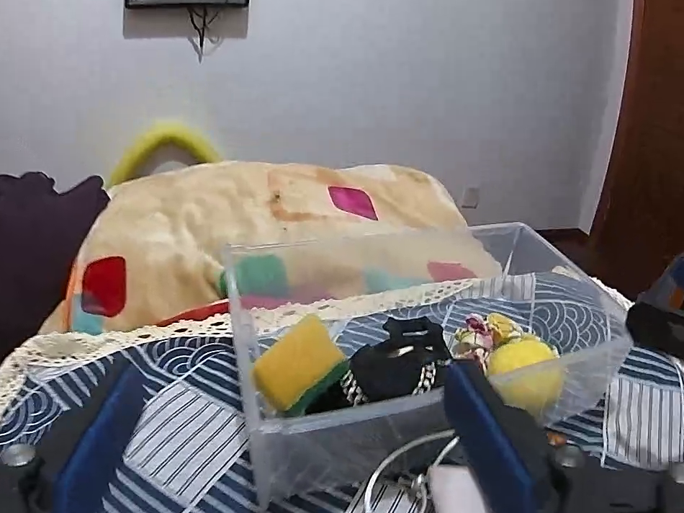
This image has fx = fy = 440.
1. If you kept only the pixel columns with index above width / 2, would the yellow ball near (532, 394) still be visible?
yes
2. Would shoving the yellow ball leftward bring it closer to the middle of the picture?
yes
